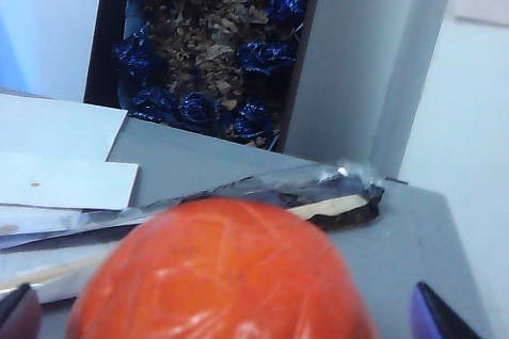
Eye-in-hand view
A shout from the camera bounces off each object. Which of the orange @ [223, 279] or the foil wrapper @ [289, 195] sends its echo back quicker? the orange
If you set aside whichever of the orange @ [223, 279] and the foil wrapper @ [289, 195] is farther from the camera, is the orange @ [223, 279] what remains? yes
